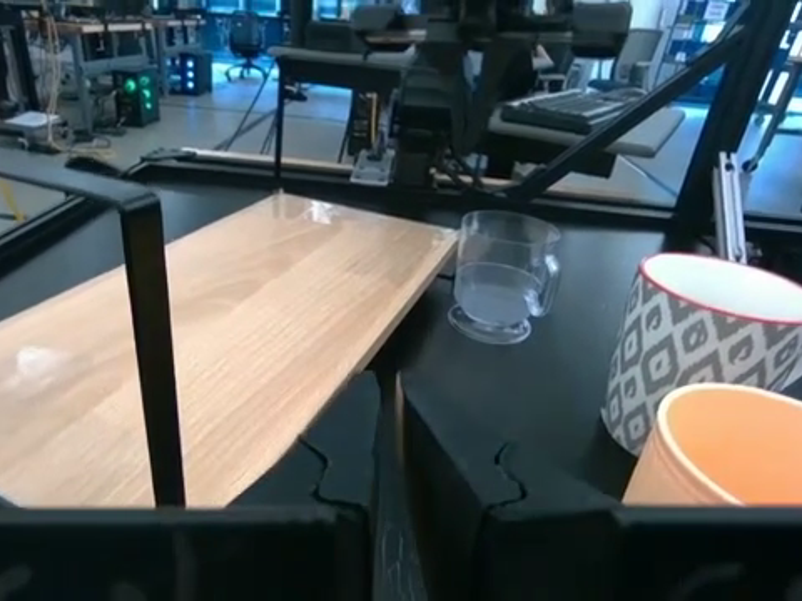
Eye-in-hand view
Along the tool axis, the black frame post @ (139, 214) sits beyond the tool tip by 17 mm.
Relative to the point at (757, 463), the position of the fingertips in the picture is higher.
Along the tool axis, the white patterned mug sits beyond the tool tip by 137 mm.
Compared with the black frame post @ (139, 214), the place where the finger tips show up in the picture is lower.
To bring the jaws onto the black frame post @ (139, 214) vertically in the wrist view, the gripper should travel 34 mm up.
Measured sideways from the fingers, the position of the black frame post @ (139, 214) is 52 mm to the left.
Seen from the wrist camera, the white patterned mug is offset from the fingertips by 171 mm to the right.
